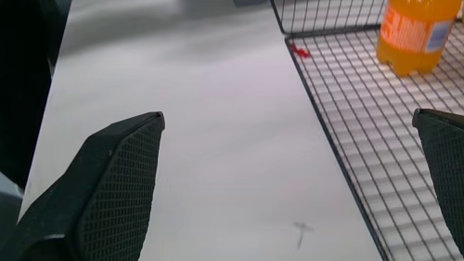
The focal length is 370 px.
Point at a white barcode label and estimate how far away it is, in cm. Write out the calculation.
Location: (441, 29)
Edge pixels: (431, 52), (444, 21)
Apparent size = √((444 - 431)² + (52 - 21)²) = 34 px
Physical size ≈ 3.1 cm
Distance from the camera = focal length × physical size / apparent size = 370 × 3.1 / 34 = 33.7 cm
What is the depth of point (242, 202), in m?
0.259
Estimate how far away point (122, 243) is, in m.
0.071
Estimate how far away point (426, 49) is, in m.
0.343
